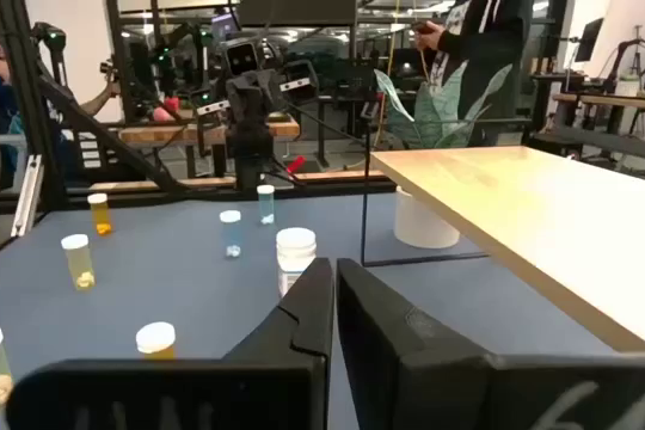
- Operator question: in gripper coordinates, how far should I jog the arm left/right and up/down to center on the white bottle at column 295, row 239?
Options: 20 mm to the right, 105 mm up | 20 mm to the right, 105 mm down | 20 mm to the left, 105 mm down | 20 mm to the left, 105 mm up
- 20 mm to the left, 105 mm down
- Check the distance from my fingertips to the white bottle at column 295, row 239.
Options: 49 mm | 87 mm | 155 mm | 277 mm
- 277 mm
